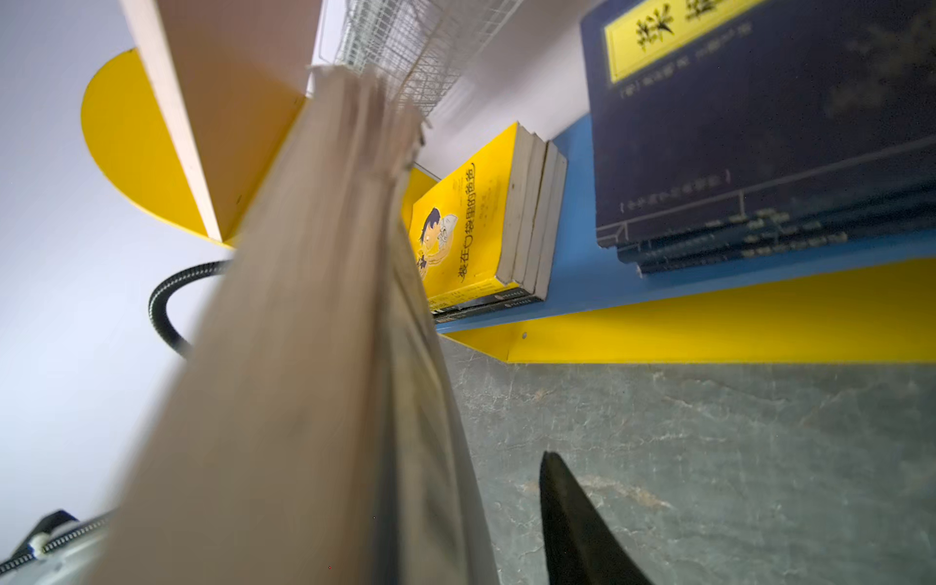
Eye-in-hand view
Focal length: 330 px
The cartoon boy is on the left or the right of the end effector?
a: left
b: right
a
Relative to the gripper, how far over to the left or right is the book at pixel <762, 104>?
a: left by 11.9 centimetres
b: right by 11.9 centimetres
b
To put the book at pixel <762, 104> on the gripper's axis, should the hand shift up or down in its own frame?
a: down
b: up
b
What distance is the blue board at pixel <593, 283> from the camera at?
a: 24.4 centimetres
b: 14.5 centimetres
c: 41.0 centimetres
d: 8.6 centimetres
a
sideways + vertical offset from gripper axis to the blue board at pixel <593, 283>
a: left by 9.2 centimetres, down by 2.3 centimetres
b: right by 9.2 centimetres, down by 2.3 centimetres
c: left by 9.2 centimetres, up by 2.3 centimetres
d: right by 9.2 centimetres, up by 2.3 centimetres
b
